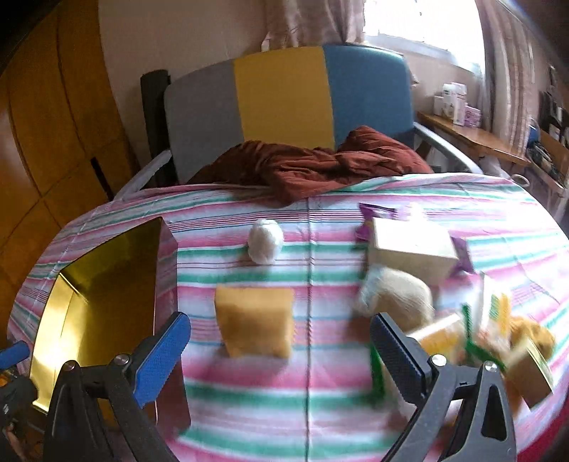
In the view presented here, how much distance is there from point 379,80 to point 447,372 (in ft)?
3.312

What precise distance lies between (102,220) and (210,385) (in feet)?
1.880

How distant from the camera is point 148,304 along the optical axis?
0.243m

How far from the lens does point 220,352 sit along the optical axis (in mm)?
190

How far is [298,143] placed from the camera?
831 mm

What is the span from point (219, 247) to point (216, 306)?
164 mm

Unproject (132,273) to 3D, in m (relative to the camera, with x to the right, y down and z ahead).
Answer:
(-0.233, 0.041, 0.290)

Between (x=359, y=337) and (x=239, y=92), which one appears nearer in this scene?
(x=359, y=337)

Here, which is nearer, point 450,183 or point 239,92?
point 450,183

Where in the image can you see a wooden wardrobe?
[46, 124]

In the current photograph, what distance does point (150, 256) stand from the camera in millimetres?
310

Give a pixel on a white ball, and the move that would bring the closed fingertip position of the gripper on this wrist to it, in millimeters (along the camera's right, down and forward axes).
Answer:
(266, 240), offset (-16, -45, 119)

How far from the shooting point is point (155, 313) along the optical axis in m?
0.168

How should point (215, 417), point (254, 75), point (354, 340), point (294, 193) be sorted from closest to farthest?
point (215, 417)
point (354, 340)
point (294, 193)
point (254, 75)

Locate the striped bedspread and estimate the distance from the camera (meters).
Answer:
[309, 391], 0.154 meters

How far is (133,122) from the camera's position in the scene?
3.344ft

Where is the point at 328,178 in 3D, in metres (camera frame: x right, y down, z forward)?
(0.086, -0.121, 0.362)

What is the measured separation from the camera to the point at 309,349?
182mm

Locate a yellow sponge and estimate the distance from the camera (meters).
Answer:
(254,320), 0.146 meters

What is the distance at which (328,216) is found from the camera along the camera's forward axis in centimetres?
31.7

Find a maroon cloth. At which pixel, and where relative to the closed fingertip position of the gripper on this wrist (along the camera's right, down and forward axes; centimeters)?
(313, 164), offset (5.8, -18.1, 22.6)

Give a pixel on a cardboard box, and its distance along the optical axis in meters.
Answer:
(412, 248), 0.191 meters

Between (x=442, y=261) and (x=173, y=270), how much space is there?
31.8 centimetres
